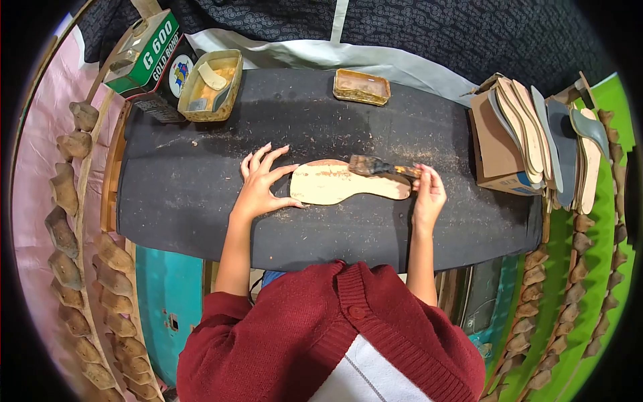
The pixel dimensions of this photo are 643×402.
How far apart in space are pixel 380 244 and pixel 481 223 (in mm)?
314

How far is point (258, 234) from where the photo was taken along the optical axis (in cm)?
38.2

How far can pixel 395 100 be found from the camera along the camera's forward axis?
0.442m

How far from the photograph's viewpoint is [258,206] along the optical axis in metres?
0.342

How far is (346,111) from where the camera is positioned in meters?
0.437

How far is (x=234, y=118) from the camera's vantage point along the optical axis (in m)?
0.422

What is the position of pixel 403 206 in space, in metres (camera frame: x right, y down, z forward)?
(0.162, 0.017, 0.416)

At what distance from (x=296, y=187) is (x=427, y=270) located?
29.7 centimetres

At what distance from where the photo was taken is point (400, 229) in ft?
1.349

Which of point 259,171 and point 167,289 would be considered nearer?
point 259,171

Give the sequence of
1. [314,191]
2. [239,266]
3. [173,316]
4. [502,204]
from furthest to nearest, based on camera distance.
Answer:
[173,316] → [502,204] → [314,191] → [239,266]

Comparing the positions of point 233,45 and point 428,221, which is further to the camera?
point 233,45

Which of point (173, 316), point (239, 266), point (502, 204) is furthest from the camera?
point (173, 316)

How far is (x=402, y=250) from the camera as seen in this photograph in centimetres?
40.5

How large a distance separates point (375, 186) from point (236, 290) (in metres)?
0.331

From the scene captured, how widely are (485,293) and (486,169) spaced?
71.4 cm

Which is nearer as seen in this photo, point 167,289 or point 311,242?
point 311,242

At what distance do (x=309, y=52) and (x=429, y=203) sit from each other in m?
0.570

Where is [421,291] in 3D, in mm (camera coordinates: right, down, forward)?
(184, 179, 342)

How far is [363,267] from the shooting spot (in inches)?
11.31

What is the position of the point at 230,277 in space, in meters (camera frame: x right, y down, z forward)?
(-0.175, 0.143, 0.325)

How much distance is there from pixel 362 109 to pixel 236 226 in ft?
1.194

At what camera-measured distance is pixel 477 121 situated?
15.60 inches
